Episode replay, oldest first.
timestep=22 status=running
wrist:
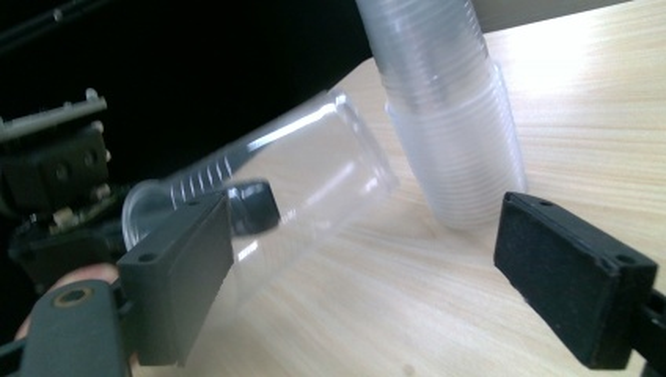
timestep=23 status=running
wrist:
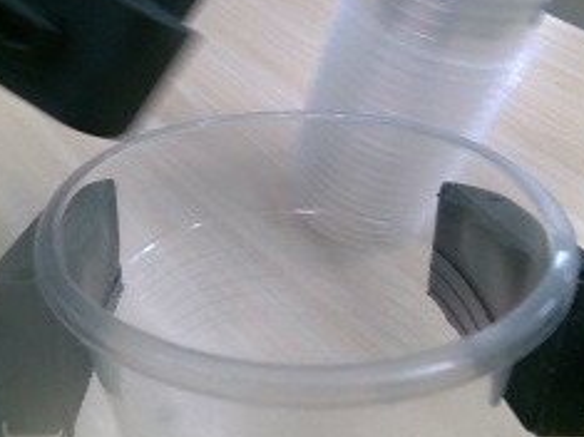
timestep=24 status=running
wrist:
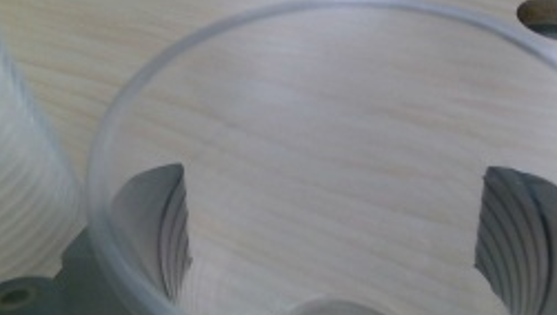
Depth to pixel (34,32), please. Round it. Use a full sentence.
Measured from the camera, pixel (34,32) is 28 centimetres away.
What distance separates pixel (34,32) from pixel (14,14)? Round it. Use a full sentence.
distance from pixel (34,32) to pixel (14,14) is roughly 3 centimetres
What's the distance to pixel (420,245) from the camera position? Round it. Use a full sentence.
The distance from the camera to pixel (420,245) comes out to 14 centimetres.
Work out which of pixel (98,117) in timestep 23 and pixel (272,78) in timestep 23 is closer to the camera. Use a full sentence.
Weighing pixel (98,117) in timestep 23 against pixel (272,78) in timestep 23 for camera distance, the nearer is pixel (98,117) in timestep 23.
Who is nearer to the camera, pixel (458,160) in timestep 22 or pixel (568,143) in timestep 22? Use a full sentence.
Between pixel (458,160) in timestep 22 and pixel (568,143) in timestep 22, the lens is nearest to pixel (458,160) in timestep 22.
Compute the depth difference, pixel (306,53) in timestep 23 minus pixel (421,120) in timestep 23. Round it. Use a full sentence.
The additional distance from the camera to pixel (306,53) in timestep 23, beyond pixel (421,120) in timestep 23, is 15 centimetres.
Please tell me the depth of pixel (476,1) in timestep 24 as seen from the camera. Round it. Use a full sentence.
In camera coordinates, pixel (476,1) in timestep 24 has a depth of 27 centimetres.
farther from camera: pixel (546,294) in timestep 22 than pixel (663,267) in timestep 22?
no
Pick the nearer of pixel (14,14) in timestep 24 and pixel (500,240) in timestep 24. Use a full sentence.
Between pixel (500,240) in timestep 24 and pixel (14,14) in timestep 24, the nearer to the camera turns out to be pixel (500,240) in timestep 24.
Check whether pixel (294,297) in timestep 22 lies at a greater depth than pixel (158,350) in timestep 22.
yes
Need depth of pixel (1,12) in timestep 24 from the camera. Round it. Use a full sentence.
The estimated depth of pixel (1,12) in timestep 24 from the camera is 30 centimetres.
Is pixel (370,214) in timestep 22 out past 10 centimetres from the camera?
yes
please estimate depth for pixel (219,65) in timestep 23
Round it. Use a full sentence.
Measured from the camera, pixel (219,65) in timestep 23 is 31 centimetres away.
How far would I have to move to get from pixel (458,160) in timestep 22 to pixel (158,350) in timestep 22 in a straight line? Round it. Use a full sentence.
In the real scene, pixel (458,160) in timestep 22 and pixel (158,350) in timestep 22 are separated by 18 centimetres, point to point.
